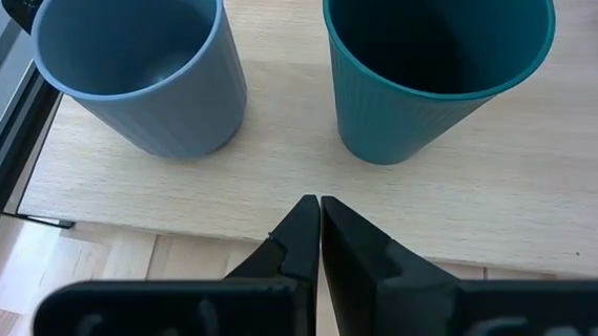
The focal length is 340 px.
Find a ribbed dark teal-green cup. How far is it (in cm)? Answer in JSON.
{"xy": [439, 22], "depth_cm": 16.9}
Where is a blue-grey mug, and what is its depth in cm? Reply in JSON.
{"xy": [127, 24], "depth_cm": 19.2}
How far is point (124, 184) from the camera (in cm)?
21.9
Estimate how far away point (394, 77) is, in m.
0.21
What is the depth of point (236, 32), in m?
0.26
